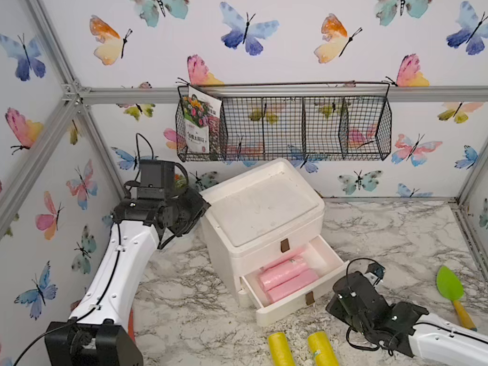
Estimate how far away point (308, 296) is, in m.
0.852
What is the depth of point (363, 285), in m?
0.633
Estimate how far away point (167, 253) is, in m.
1.094
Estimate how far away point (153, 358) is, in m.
0.888
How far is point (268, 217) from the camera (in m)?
0.863
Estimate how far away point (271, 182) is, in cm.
94.0
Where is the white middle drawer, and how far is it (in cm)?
(276, 288), 88.0 cm
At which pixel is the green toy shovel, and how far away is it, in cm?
(449, 284), 101.6 cm
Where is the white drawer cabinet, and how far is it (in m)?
(263, 225), 0.850 m
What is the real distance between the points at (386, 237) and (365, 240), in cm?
6.7
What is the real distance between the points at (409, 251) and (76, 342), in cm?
92.2
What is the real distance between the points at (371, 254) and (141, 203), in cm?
72.8
